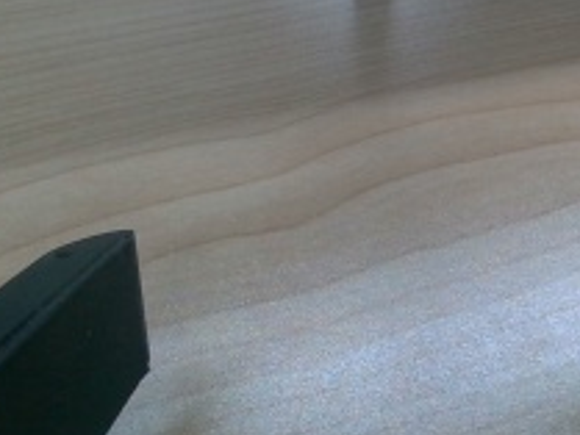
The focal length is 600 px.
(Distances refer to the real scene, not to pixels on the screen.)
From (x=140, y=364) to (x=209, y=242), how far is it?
4.4 centimetres

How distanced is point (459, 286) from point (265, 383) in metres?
0.043

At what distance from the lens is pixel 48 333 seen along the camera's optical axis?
7.1 centimetres

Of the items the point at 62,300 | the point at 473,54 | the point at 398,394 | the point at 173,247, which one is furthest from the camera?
the point at 473,54

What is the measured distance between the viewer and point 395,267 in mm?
125

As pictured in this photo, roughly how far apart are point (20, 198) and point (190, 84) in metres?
0.047

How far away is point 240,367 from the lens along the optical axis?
0.384 feet

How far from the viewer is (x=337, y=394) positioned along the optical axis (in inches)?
4.43

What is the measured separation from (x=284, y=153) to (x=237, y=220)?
20mm

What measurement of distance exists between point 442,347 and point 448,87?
0.069m

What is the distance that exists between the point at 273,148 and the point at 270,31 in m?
0.040

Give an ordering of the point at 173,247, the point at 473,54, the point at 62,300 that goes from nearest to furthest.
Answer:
the point at 62,300
the point at 173,247
the point at 473,54

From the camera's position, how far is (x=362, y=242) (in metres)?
0.129

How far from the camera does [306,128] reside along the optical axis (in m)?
0.146

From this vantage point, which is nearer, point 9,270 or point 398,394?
point 398,394

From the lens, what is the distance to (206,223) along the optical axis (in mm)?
135

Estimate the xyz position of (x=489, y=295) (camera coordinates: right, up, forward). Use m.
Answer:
(0.041, -0.016, 0.120)

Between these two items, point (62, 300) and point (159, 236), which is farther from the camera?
point (159, 236)

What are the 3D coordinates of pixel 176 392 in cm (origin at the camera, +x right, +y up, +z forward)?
(-2.1, -3.3, 11.6)

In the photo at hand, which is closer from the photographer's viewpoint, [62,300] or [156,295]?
[62,300]

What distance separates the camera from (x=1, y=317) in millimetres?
70

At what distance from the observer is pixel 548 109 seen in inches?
5.66

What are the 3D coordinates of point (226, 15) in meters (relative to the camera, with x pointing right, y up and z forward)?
(-0.017, 0.056, 0.170)
